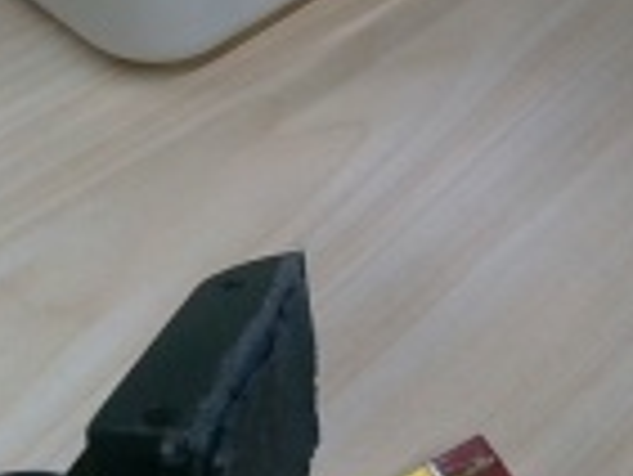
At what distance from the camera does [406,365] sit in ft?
0.670

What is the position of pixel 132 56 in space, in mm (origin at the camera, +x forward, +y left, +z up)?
(247, 43, 44)

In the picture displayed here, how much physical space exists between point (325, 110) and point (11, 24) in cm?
8.3

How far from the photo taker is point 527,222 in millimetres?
228

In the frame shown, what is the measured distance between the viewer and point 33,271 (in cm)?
21.9

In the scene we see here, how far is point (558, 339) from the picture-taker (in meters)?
0.208

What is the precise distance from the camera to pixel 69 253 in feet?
0.727

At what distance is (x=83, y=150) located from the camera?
0.787ft

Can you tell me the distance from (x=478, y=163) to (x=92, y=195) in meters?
0.090

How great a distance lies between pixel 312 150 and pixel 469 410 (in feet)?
0.257

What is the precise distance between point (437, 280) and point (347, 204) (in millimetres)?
29

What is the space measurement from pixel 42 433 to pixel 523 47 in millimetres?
158

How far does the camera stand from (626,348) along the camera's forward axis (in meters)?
0.207

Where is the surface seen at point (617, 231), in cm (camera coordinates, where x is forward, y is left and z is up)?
(22.7, -7.3, 0.2)

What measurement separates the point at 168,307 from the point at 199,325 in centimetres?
12.7

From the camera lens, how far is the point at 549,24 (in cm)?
27.3

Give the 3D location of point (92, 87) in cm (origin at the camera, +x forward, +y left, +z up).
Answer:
(25.3, 5.3, 3.7)

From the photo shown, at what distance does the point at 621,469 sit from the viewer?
0.189m
